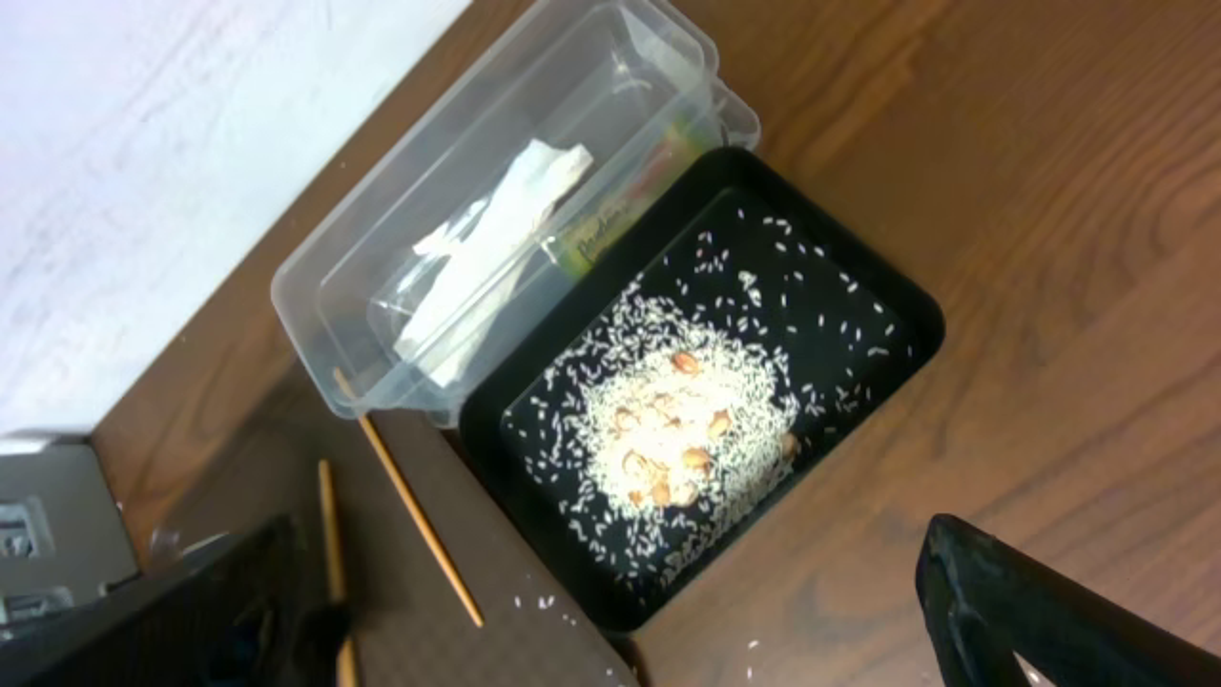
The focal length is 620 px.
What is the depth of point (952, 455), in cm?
35.1
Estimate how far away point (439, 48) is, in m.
0.554
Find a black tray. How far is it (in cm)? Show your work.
Location: (849, 292)
Opposite edges: (530, 543), (844, 229)
Apparent size = sqrt((844 - 530)^2 + (543 - 229)^2) = 444 px
Actual size: about 28.7 cm
Depth = focal length * actual size / apparent size = 620 * 28.7 / 444 = 40.1 cm
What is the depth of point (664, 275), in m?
0.432
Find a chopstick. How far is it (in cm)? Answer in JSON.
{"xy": [430, 541], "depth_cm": 45.6}
